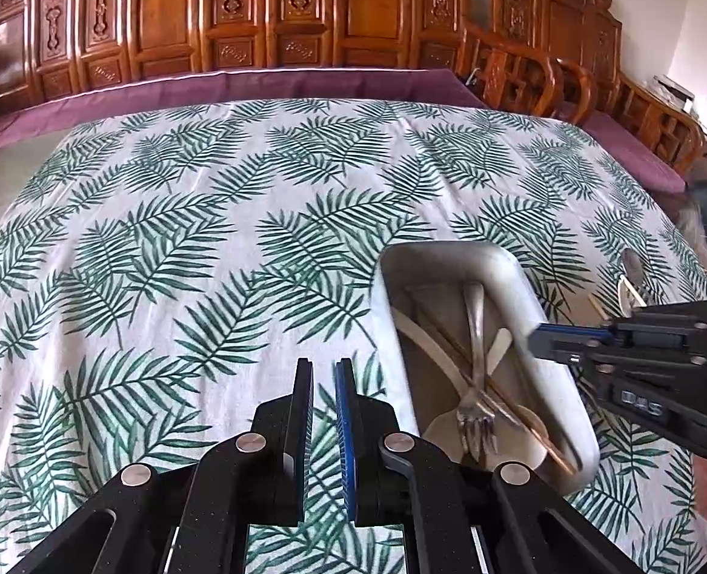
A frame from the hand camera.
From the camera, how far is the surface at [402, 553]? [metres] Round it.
0.19
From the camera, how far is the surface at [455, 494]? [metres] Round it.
0.06
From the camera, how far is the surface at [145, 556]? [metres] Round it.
0.05
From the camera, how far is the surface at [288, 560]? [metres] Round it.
0.18
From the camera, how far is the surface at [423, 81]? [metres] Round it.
1.04
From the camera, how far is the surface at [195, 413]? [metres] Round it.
0.24
